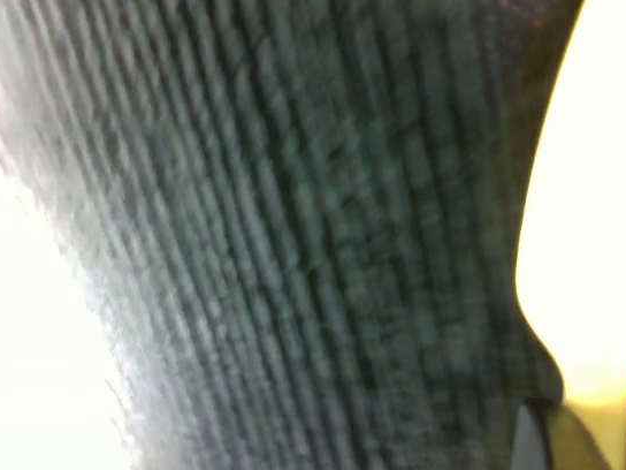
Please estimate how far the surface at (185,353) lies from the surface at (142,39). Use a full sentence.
The distance separating the surface at (185,353) and the surface at (142,39) is roughly 60 millimeters.

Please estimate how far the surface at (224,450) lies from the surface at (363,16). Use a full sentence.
The distance separating the surface at (224,450) and the surface at (363,16) is roughly 91 millimeters.

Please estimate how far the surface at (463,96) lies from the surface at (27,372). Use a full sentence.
The distance separating the surface at (463,96) and the surface at (27,372) is roughly 101 millimeters.

